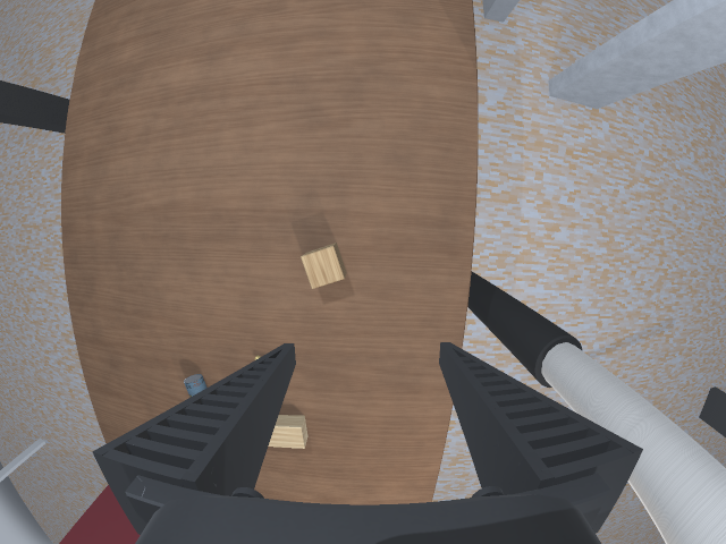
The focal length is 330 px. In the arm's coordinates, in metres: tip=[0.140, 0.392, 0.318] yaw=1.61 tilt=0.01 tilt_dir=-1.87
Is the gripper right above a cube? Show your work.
Cube: at (323, 265)
Going straight down, the gripper lands at: (369, 254)
Offset right in the image ≈ -0.054 m
Offset up in the image ≈ -0.007 m
Image right, in the arm's axes = (cos(yaw), sin(yaw)) = (cos(1.61), sin(1.61)) = (-0.039, 0.999)
Image up, in the arm's axes = (-sin(yaw), cos(yaw)) = (-0.999, -0.039)
Move = offset right × image right + offset up × image up = -0.054 × (-0.039, 0.999) + (-0.007) × (-0.999, -0.039) = (0.009, -0.054) m
New position = tip + move = (0.140, 0.392) + (0.009, -0.054) = (0.149, 0.338) m
Length of the move = √(0.009² + (-0.054)²) = 0.055 m
Lined up (within 0.02 m)? 0.055 ≥ 0.02, so no
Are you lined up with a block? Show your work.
Block: at (289, 432)
Going straight down, the gripper lands at: (369, 254)
Offset right in the image ≈ -0.120 m
Offset up in the image ≈ -0.260 m
Image right, in the arm's axes = (cos(yaw), sin(yaw)) = (cos(1.61), sin(1.61)) = (-0.039, 0.999)
Image up, in the arm's axes = (-sin(yaw), cos(yaw)) = (-0.999, -0.039)
Move = offset right × image right + offset up × image up = -0.120 × (-0.039, 0.999) + (-0.260) × (-0.999, -0.039) = (0.264, -0.110) m
New position = tip + move = (0.140, 0.392) + (0.264, -0.110) = (0.404, 0.282) m
Length of the move = √(0.264² + (-0.110)²) = 0.286 m
Lined up (within 0.02 m)? 0.286 ≥ 0.02, so no
